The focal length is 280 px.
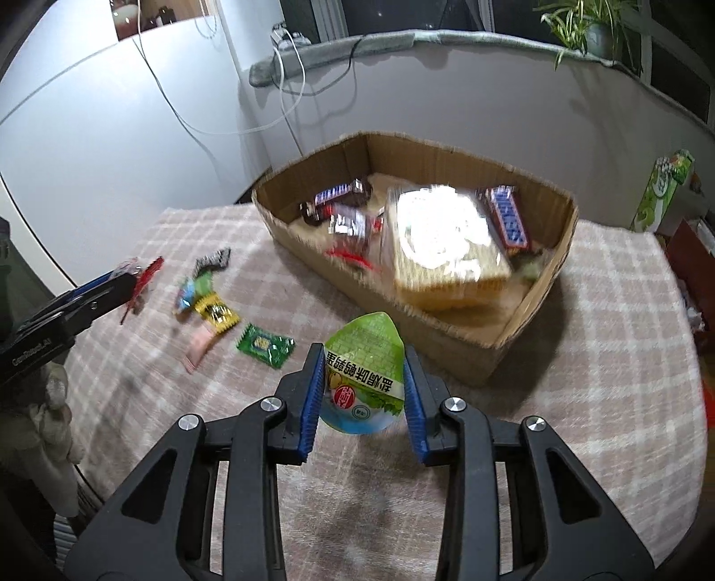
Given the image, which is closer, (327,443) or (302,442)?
(302,442)

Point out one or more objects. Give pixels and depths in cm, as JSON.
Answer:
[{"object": "counter", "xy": [581, 357], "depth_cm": 14.7}, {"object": "green jelly cup", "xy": [363, 373], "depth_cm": 10.3}]

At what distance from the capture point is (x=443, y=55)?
0.400 meters

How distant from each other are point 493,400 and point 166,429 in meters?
0.248

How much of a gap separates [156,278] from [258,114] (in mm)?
559

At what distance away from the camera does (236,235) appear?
309mm

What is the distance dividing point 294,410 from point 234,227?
304 millimetres

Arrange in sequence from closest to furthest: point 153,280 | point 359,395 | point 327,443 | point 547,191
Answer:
point 359,395
point 327,443
point 547,191
point 153,280

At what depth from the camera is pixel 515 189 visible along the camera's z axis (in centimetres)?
20.5

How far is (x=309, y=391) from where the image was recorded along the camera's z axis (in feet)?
0.277

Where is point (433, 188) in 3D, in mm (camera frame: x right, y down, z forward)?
(63, -80, 221)

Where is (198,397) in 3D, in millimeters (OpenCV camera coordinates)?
(-129, 92, 180)

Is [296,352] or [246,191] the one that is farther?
[246,191]

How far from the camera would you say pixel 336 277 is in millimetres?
190

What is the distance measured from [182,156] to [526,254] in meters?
0.622

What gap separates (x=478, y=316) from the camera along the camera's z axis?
0.595ft

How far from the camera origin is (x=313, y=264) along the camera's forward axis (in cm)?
21.7

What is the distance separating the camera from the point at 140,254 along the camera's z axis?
1.127 feet
